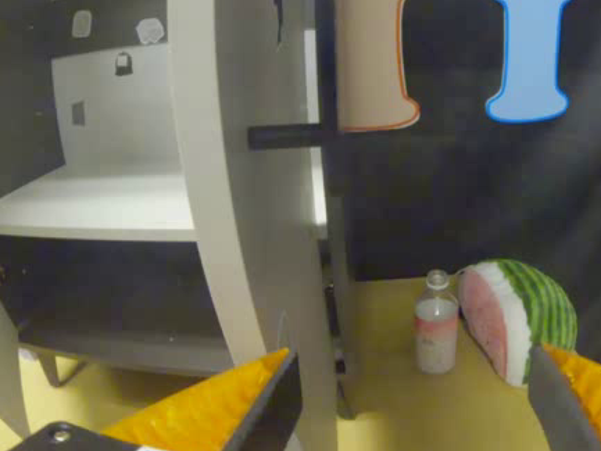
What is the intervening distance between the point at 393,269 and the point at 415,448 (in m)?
0.372

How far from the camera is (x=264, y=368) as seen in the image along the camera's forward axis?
14.2cm

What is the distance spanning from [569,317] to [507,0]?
20.70 inches

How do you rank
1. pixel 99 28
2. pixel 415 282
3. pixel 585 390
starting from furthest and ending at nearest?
pixel 415 282 > pixel 99 28 > pixel 585 390

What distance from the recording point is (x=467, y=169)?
649 millimetres

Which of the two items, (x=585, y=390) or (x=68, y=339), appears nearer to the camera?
(x=585, y=390)

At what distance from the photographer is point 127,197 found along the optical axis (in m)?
0.511

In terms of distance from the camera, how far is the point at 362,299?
73.3 centimetres

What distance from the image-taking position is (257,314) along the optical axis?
0.486 feet

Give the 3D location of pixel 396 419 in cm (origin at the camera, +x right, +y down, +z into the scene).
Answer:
(10.5, 28.6, 50.9)

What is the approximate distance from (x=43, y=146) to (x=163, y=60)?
235 mm

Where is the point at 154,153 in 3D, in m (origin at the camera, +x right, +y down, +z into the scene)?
(-0.209, -0.107, 0.591)

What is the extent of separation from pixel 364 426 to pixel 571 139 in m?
0.578

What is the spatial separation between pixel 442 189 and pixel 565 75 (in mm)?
289

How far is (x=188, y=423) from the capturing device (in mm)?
107

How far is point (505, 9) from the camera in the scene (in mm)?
512

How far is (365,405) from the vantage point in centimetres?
54.0

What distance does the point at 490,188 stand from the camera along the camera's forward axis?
663 millimetres

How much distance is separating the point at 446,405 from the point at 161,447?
51.2 centimetres

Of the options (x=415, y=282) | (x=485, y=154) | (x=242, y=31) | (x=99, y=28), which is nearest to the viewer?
(x=242, y=31)

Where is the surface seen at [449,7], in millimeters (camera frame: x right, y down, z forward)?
(194, -345, 520)

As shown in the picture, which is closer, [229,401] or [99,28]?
[229,401]

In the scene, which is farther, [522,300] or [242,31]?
[522,300]
